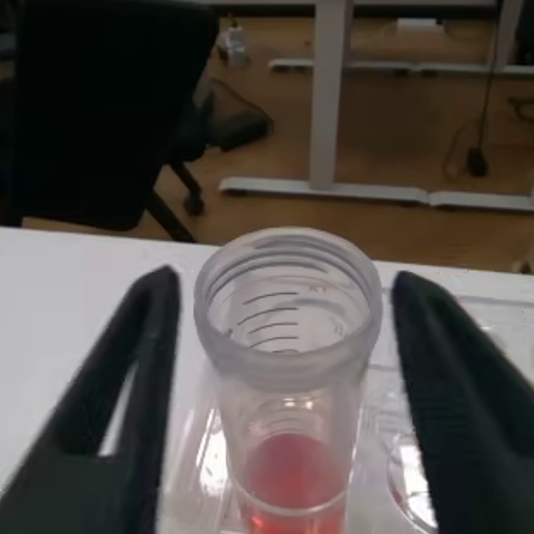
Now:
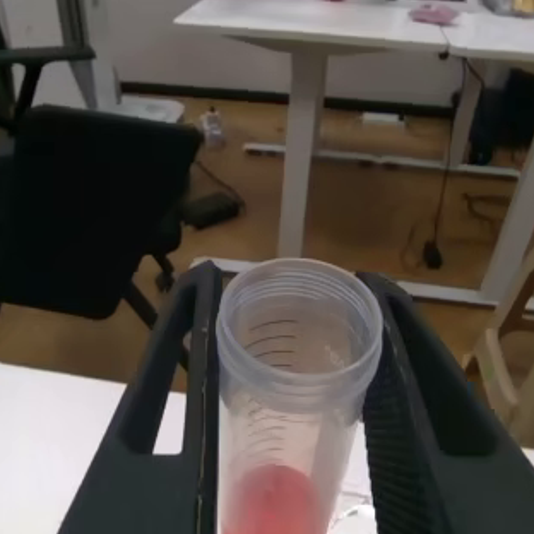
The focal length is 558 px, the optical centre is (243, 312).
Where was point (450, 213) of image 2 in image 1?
[496, 118]
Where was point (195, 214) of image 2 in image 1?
[222, 136]
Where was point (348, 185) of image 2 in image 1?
[383, 96]
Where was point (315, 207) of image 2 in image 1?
[348, 121]
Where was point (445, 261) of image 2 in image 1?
[491, 168]
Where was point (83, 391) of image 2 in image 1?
[86, 249]
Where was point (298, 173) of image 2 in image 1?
[329, 76]
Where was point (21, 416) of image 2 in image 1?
[16, 277]
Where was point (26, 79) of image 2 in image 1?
out of view
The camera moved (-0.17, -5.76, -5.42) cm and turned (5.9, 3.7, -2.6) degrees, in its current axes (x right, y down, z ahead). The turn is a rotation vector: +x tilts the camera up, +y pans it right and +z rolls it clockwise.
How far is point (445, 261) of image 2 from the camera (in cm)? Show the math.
Same point in image 1: (491, 168)
Lens distortion: small
Without the rotation = (491, 168) rotated by (-5.9, -3.7, 2.6) degrees = (449, 241)
Disparity in y = 241 - 261 = -20 px
Pixels from centre = 241 - 312 = -71 px
Depth = (focal length * move down - pixels from centre * move ahead) / disparity = (558 * (-5.76) - (-71) * (-5.42)) / (-20) = (-3214.08 - 384.82) / (-20) = -3598.9 / (-20) = 179.9 cm
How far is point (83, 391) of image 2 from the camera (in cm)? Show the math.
Same point in image 1: (86, 249)
Lens distortion: small
Without the rotation = (86, 249) rotated by (-5.9, -3.7, 2.6) degrees = (49, 298)
Disparity in y = 298 - 391 = -93 px
Pixels from centre = 298 - 312 = -14 px
Depth = (focal length * move down - pixels from centre * move ahead) / disparity = (558 * (-5.76) - (-14) * (-5.42)) / (-93) = (-3214.08 - 75.88) / (-93) = -3289.96 / (-93) = 35.4 cm
